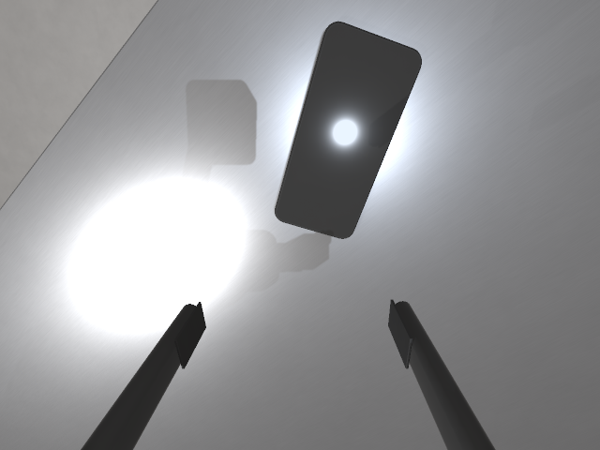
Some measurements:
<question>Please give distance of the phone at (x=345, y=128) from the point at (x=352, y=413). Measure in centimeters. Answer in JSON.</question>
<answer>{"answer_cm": 33.4}</answer>
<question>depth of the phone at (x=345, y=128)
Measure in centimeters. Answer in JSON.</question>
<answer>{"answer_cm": 18.9}</answer>
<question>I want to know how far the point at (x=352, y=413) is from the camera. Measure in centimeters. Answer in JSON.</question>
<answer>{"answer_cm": 31.1}</answer>
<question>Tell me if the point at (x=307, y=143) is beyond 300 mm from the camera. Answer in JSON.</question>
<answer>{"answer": false}</answer>
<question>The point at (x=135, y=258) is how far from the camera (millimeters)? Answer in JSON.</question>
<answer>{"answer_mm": 239}</answer>
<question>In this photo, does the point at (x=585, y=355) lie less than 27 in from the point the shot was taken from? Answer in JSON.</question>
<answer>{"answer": true}</answer>
